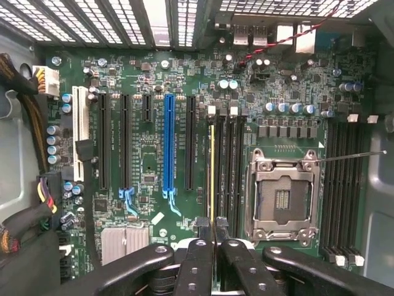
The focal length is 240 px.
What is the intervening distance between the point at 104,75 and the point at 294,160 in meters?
0.202

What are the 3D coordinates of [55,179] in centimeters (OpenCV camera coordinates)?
(-12.9, 2.6, 22.1)

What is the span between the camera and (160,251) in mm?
98

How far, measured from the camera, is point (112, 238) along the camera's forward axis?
0.235 meters

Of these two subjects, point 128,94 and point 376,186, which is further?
point 376,186

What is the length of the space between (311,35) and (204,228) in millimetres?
185

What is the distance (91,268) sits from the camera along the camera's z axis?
0.244 metres

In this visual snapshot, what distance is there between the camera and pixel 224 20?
0.202 metres

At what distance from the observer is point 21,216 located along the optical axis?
0.171 metres

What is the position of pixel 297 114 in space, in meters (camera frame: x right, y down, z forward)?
(0.101, -0.037, 0.241)

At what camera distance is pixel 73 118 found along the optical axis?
215 mm

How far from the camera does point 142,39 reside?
0.204 m

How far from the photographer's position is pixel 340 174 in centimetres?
24.6

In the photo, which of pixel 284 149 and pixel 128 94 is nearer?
pixel 128 94

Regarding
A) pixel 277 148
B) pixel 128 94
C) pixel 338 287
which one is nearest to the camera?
pixel 338 287

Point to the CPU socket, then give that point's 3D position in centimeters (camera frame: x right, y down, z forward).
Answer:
[282,197], at (8.7, 4.7, 24.6)

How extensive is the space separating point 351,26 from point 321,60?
1.41 inches

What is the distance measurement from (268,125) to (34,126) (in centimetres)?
21.7
